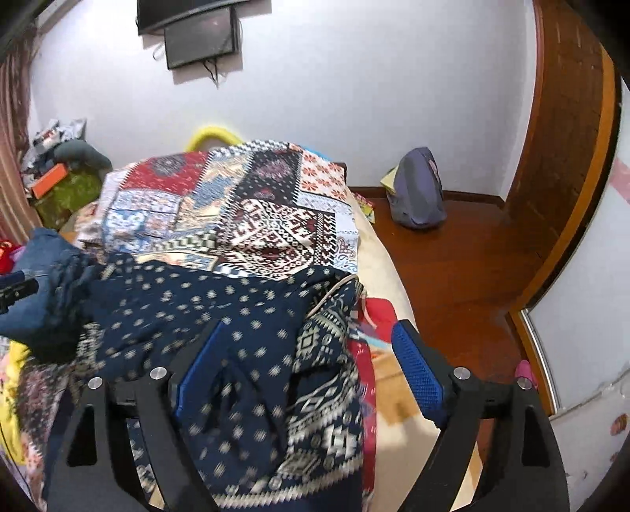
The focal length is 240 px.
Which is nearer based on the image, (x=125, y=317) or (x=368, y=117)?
(x=125, y=317)

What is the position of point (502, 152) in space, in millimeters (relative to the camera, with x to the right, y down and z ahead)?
(1381, -767, 1171)

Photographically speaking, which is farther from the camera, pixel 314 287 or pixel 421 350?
pixel 314 287

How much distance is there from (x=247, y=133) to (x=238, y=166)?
0.767m

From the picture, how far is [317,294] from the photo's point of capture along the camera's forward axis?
32.6cm

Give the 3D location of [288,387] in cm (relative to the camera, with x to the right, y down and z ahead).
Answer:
(-2.0, 14.2, 24.6)

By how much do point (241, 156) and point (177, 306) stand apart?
497 millimetres

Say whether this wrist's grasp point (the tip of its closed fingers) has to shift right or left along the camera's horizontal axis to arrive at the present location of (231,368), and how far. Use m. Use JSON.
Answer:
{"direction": "left", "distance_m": 0.081}

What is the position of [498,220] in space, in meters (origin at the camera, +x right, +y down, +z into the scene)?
(1.379, -0.288, 1.334)

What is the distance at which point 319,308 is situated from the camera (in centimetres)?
31.6

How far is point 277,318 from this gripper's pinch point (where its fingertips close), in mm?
166

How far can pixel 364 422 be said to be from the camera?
222mm

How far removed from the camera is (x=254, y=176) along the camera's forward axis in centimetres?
53.4

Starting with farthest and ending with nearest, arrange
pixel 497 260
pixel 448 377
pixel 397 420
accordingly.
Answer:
1. pixel 497 260
2. pixel 397 420
3. pixel 448 377

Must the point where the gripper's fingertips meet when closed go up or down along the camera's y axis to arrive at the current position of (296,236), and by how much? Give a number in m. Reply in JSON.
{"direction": "up", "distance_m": 0.082}

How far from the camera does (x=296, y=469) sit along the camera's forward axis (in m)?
0.184

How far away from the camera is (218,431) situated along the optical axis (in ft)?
0.619

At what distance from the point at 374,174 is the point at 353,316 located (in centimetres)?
125.3

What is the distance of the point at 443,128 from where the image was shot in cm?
113.4

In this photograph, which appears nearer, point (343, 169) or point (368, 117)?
point (343, 169)

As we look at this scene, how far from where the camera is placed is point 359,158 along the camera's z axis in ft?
4.321

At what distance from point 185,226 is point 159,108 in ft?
3.710

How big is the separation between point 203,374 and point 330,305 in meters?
0.243

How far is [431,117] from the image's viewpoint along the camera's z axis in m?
1.092

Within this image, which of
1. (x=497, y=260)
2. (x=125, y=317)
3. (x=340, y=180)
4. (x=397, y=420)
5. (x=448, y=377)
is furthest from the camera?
(x=497, y=260)

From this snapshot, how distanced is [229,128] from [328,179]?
918 millimetres

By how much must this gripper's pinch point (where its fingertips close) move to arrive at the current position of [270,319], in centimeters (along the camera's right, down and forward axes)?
(-4.5, 3.4, 15.8)
